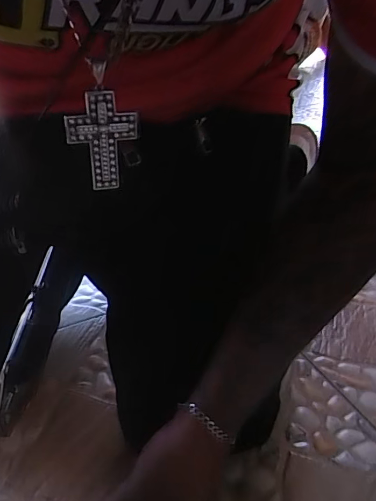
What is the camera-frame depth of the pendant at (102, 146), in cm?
19.7
